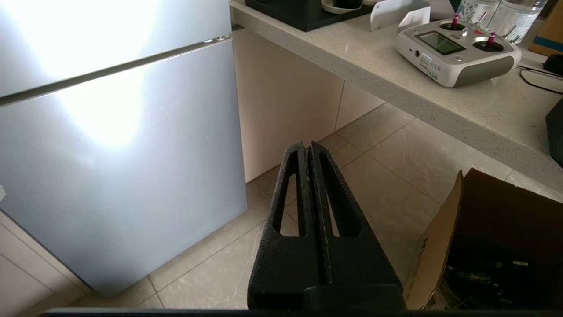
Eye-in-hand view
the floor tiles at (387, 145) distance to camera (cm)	161.1
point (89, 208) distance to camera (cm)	74.9
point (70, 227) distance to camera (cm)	74.3
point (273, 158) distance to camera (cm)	132.6
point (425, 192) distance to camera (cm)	138.0
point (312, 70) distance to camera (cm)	114.6
